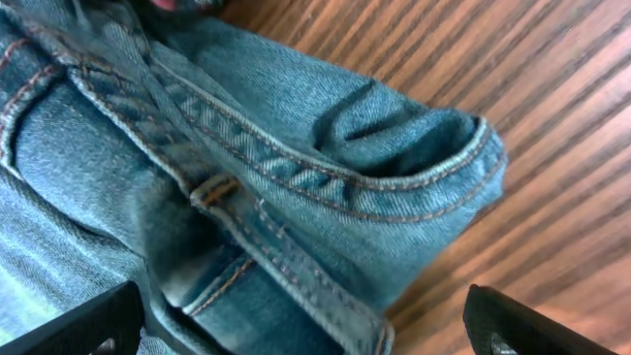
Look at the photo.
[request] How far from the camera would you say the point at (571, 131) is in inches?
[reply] 3.4 inches
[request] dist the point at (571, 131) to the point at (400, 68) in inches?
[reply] 1.8 inches
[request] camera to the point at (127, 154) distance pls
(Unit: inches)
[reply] 3.1 inches
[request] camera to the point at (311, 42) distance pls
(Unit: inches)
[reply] 3.8 inches
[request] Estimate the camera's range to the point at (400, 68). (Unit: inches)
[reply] 3.6 inches
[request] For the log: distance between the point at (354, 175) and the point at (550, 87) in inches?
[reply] 2.1 inches
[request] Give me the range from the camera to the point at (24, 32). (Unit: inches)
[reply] 3.0 inches
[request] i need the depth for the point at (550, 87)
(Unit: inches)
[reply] 3.3 inches
